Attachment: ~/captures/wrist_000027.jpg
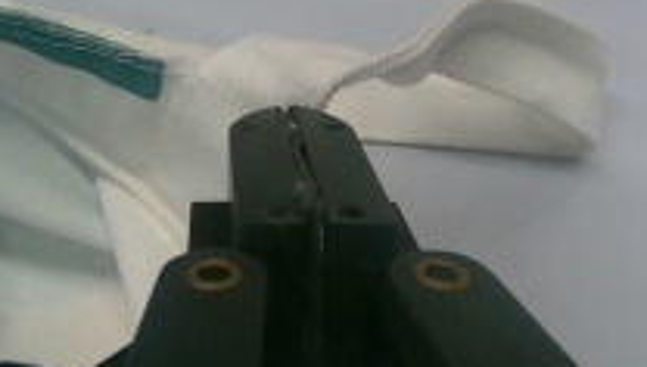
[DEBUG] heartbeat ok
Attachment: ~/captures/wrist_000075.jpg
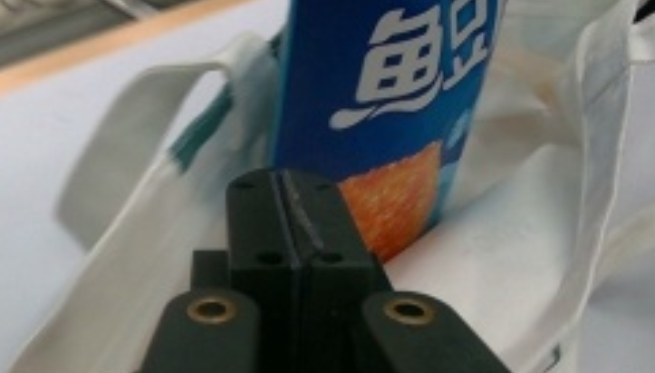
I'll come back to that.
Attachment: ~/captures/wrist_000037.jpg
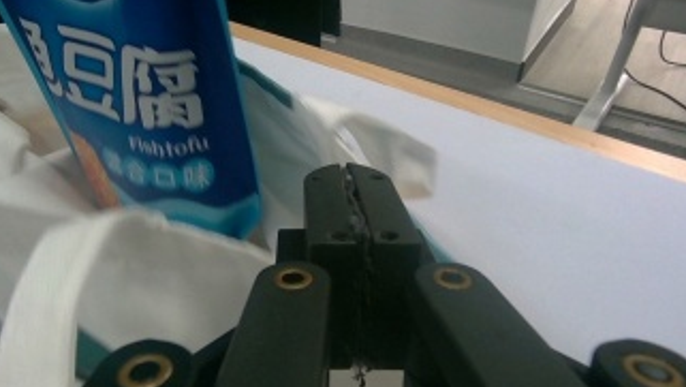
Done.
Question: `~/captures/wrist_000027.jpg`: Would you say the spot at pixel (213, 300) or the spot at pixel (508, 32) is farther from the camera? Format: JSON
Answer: {"result": "spot at pixel (508, 32)"}

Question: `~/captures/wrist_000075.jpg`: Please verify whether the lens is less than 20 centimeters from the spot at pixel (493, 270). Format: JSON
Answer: {"result": false}

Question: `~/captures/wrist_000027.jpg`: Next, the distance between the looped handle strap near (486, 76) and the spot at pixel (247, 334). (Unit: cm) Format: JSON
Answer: {"result_cm": 12.4}

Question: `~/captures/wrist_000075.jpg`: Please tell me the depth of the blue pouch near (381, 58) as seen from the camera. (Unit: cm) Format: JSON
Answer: {"result_cm": 18.2}

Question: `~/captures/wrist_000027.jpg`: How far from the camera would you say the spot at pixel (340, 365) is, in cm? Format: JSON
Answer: {"result_cm": 8.4}

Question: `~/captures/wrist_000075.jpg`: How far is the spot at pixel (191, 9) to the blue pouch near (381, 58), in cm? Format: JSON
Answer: {"result_cm": 42.4}

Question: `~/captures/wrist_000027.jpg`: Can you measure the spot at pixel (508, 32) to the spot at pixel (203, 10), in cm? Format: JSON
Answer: {"result_cm": 9.9}

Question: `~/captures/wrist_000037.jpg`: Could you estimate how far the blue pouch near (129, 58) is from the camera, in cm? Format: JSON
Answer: {"result_cm": 17.9}

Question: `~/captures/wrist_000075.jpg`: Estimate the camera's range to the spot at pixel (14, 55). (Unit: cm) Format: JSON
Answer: {"result_cm": 160.6}

